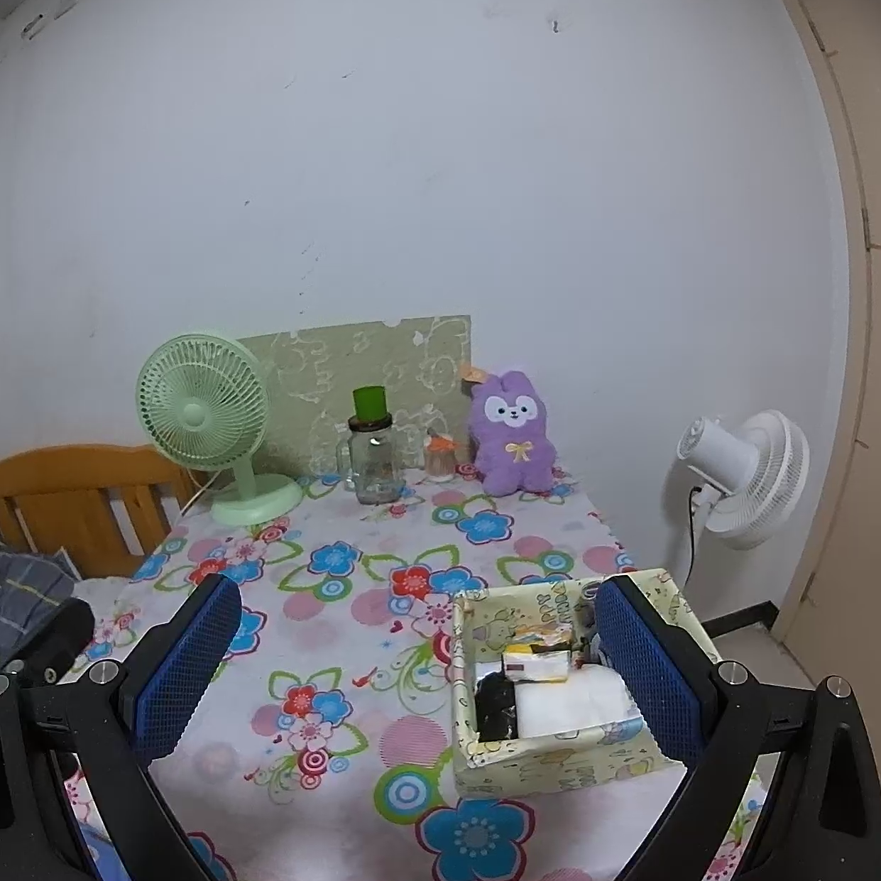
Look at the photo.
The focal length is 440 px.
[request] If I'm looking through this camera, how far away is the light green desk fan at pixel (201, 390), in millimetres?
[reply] About 557 mm
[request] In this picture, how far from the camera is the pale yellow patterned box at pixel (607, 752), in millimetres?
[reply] About 214 mm
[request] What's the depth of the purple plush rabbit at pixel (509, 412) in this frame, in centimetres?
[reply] About 72.0 cm
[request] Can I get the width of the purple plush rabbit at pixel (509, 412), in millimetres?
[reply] About 120 mm
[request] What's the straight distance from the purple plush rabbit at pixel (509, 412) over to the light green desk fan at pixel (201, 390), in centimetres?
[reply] About 48.5 cm
